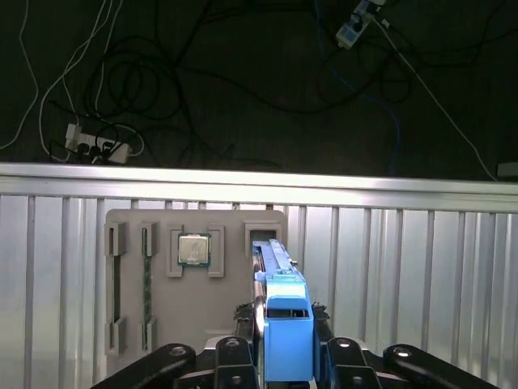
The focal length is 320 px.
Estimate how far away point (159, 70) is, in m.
1.189
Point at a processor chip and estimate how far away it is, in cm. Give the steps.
Location: (195, 251)
Endpoints: (193, 234), (193, 265)
Span in the image = 265 - 234 = 31 px
Physical span ≈ 3.5 cm
Distance from the camera = focal length × physical span / span in the image = 320 × 3.5 / 31 = 36.1 cm
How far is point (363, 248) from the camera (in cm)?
38.8
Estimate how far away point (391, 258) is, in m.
0.389
